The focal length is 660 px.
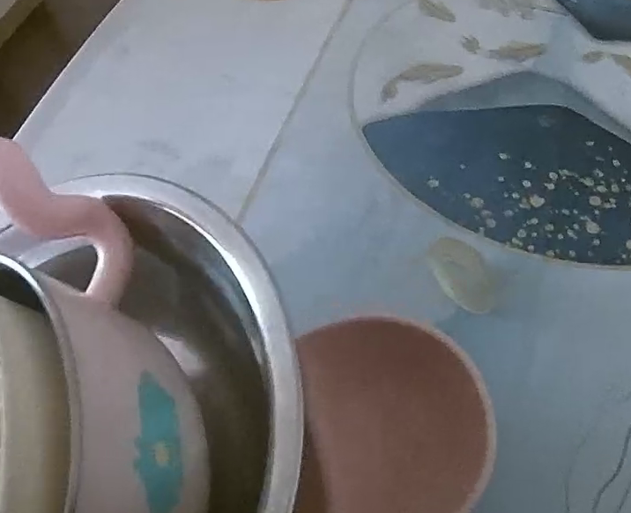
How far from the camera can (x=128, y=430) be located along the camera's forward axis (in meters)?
0.13

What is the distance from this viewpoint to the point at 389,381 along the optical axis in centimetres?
19.6

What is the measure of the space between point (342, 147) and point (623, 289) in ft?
0.52

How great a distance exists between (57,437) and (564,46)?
363mm

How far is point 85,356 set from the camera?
12.9 cm

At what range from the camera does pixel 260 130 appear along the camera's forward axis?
365 mm

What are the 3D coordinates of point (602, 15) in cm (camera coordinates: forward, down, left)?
(38.3, -16.6, -18.8)

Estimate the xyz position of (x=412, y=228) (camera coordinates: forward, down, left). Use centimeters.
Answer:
(30.6, -1.4, -4.5)

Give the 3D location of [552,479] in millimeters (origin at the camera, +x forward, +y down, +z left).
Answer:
(228, 80, -92)

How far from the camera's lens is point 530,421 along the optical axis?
243mm

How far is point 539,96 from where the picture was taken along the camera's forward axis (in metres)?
0.34

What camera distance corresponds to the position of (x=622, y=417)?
9.31 inches

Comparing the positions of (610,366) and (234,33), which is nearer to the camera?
(610,366)

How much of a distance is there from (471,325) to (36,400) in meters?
0.20

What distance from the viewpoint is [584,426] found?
23.8 cm

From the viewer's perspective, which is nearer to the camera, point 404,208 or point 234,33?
point 404,208

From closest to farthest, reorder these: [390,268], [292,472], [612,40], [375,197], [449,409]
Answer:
1. [292,472]
2. [449,409]
3. [390,268]
4. [375,197]
5. [612,40]

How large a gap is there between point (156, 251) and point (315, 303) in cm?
12.2

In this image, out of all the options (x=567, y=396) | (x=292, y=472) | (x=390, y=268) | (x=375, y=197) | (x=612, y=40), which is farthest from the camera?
(x=612, y=40)

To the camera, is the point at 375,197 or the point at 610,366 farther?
the point at 375,197

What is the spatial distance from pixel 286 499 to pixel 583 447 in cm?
15.6

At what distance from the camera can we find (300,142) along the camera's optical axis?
13.91 inches
